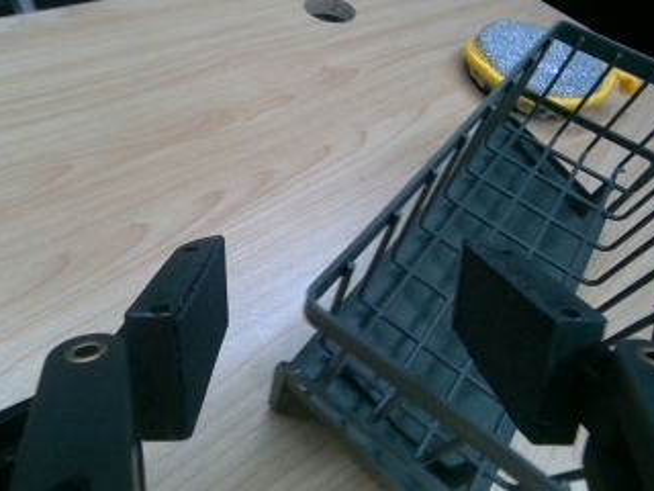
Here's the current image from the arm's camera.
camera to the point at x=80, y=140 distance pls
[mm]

270mm.

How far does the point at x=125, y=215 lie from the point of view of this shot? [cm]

24.4cm.

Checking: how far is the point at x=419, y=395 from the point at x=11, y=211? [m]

0.236m.

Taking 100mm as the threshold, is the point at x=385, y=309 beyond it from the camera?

Yes.

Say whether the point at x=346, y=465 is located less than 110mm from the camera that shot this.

No.

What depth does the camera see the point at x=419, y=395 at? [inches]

4.4in.

